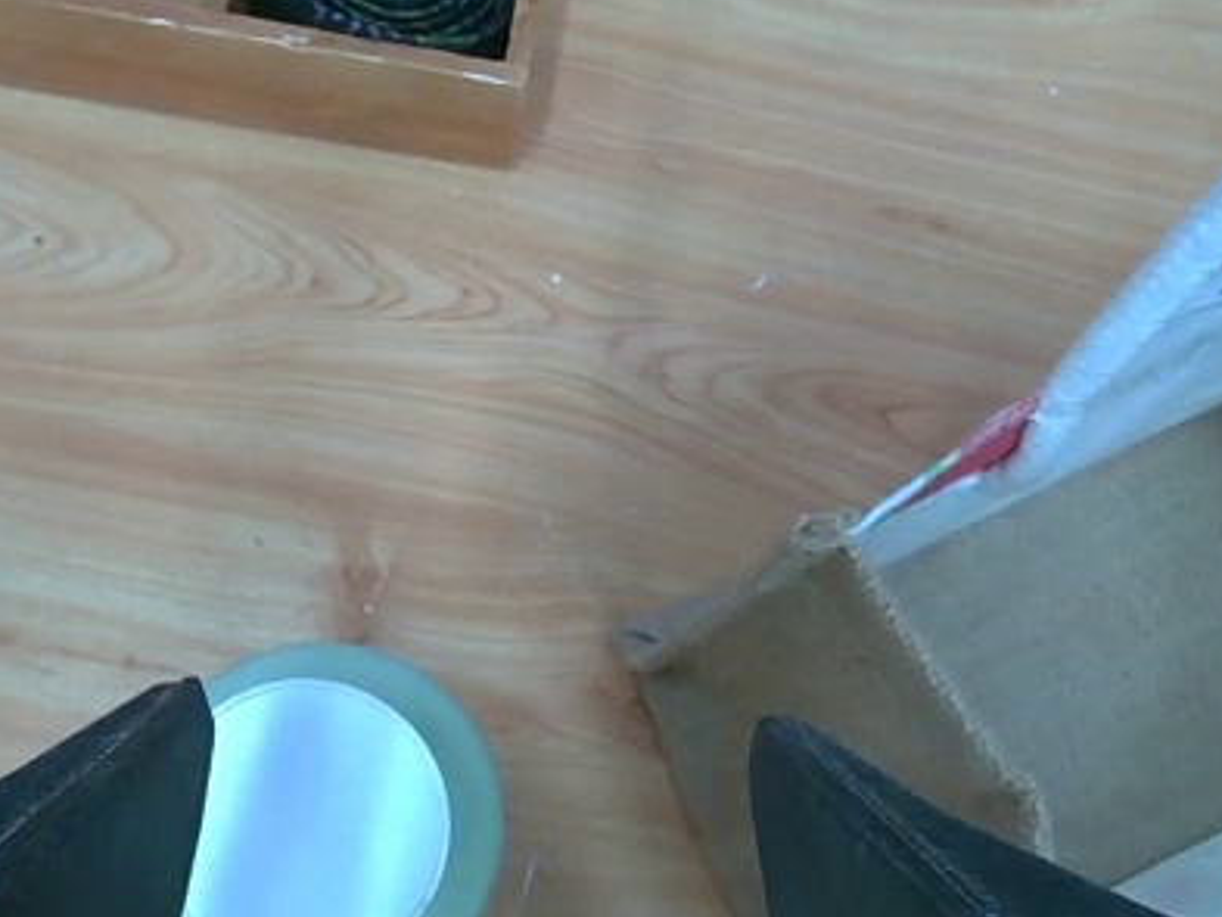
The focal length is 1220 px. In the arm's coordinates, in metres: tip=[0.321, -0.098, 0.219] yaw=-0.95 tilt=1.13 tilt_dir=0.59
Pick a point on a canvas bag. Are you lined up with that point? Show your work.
Canvas bag: at (1152, 610)
Where the gripper would land if lowered straight down: (452, 788)
Error right in the image ≈ 0.216 m
Error up in the image ≈ 0.070 m
Image right, in the arm's axes = (cos(yaw), sin(yaw)) = (cos(-0.95), sin(-0.95)) = (0.582, -0.813)
Image up, in the arm's axes = (-sin(yaw), cos(yaw)) = (0.813, 0.582)
Move = error right · image right + error up · image up = 0.216 · (0.582, -0.813) + 0.070 · (0.813, 0.582) = (0.183, -0.135) m
Target = tip + move = (0.321, -0.098) + (0.183, -0.135) = (0.504, -0.233) m
Distance to move = √(0.183² + (-0.135)²) = 0.227 m
Lined up (within 0.02 m)? 0.227 ≥ 0.02, so no
